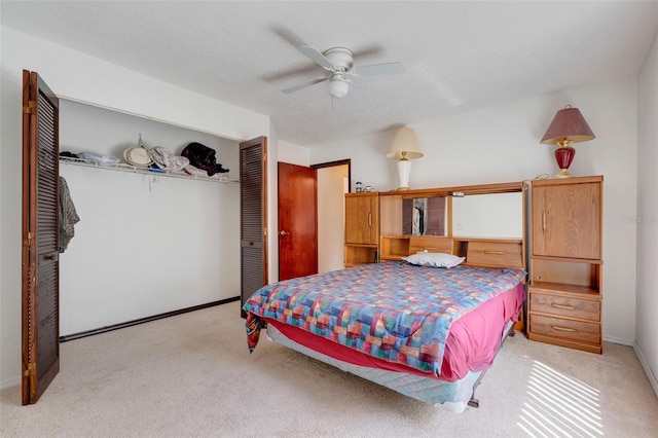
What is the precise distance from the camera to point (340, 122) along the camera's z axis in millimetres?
4184

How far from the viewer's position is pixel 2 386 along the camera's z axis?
7.02 feet

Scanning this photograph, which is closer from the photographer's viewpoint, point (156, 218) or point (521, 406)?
point (521, 406)

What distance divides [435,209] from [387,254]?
2.98ft

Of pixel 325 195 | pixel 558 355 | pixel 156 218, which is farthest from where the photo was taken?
pixel 325 195

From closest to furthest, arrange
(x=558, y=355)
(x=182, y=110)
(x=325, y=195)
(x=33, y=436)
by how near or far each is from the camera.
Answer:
(x=33, y=436), (x=558, y=355), (x=182, y=110), (x=325, y=195)

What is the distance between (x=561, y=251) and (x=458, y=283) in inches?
44.7

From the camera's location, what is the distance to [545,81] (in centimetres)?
296

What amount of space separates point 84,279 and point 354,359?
119 inches

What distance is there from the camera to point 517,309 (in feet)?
9.23

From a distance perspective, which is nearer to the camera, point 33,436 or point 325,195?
point 33,436

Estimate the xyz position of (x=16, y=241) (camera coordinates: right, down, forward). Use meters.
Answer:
(-2.23, 0.16, 2.22)

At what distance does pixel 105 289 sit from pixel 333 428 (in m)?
2.98

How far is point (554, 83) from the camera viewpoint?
3.00 metres

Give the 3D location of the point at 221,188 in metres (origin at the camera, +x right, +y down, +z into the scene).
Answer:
(-1.55, -0.44, 4.49)

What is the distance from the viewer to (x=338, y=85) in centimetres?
244

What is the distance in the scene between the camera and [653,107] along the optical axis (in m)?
2.30

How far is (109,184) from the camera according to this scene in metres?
3.42

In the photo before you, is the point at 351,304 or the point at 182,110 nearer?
the point at 351,304

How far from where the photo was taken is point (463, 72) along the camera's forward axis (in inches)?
110

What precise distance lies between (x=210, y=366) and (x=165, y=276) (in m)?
1.84

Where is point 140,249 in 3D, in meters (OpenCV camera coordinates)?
(-2.23, 0.36, 3.67)

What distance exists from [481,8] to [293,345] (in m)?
2.61
